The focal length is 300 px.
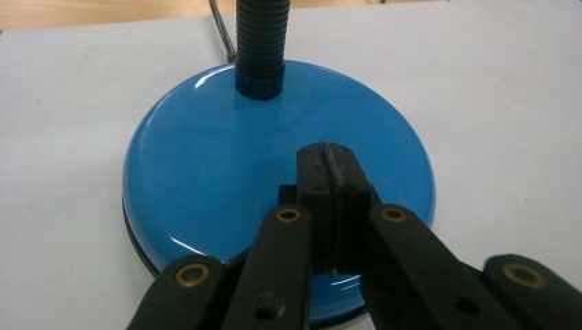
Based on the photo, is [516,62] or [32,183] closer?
[32,183]

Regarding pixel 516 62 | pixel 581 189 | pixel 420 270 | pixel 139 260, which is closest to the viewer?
pixel 420 270

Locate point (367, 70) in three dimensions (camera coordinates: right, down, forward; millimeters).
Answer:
(58, -69, 220)

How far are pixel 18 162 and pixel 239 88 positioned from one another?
4.28 inches

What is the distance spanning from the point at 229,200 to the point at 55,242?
2.88 inches

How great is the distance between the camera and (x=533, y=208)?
155 mm

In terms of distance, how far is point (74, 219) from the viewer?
124mm

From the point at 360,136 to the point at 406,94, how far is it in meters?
0.092

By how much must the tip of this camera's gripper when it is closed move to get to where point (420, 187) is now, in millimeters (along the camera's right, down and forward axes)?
(46, 3, 15)

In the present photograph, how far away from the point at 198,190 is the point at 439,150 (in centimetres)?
13.9

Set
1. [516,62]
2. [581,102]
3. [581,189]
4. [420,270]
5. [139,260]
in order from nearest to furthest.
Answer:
[420,270] → [139,260] → [581,189] → [581,102] → [516,62]

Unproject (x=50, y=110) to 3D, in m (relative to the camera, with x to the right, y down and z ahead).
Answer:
(-0.130, -0.029, 0.160)

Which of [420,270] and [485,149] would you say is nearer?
[420,270]

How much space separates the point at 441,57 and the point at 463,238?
171mm

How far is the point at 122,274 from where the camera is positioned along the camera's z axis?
0.113 meters

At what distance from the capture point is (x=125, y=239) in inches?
4.76

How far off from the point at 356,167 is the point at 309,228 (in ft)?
0.098

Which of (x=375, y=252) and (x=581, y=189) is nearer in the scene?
(x=375, y=252)

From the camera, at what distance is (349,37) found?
0.248 metres

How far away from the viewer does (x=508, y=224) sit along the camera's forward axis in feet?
0.482

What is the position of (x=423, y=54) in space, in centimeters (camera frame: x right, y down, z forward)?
(11.2, -9.2, 24.7)

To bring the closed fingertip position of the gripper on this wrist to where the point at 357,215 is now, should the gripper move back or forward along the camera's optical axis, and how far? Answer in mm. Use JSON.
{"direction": "back", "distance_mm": 33}

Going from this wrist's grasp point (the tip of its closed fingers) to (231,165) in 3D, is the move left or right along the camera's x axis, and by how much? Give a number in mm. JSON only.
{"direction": "left", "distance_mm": 34}

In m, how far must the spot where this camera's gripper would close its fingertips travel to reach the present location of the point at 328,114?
0.046

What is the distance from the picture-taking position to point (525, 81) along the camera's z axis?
23.8 centimetres

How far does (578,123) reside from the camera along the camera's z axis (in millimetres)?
210

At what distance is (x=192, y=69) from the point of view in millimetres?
197
